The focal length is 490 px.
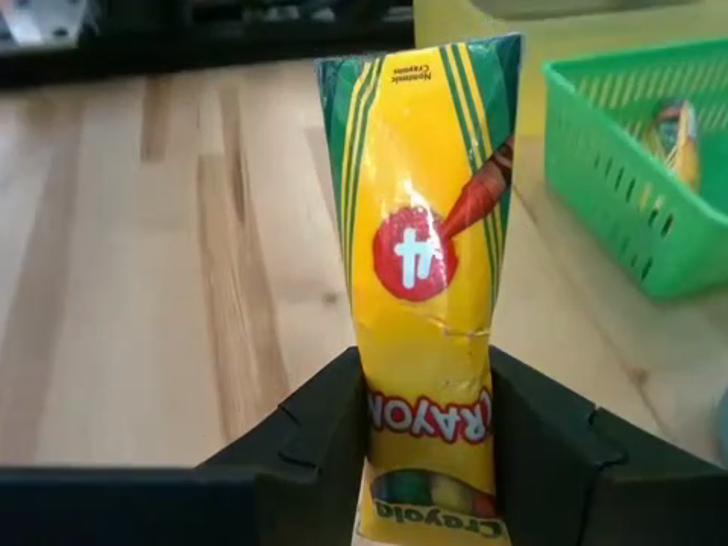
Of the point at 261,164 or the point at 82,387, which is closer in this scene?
the point at 82,387

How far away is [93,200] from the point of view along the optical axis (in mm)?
236

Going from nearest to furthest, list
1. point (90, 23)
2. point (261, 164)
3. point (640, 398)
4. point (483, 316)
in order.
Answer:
point (483, 316), point (640, 398), point (261, 164), point (90, 23)

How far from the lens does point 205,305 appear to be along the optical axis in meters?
0.20

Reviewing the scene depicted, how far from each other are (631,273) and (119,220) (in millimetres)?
228

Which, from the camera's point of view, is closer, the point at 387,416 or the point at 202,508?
the point at 202,508

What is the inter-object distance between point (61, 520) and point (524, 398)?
0.06m

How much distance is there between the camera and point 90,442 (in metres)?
0.16

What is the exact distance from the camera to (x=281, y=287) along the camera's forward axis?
7.95 inches

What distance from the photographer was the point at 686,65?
236mm

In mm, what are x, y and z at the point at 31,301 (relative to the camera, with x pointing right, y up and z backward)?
(-131, -11, -196)

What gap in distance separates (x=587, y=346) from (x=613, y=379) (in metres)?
0.01

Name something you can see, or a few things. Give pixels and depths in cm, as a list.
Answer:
- crayon box (423, 260): 8.1 cm

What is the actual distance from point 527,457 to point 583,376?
0.11 meters

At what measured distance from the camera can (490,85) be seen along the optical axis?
0.08m

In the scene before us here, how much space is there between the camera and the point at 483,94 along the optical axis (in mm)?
78

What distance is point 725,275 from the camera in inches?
7.50

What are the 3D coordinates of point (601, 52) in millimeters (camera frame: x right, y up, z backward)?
(115, 107, -235)
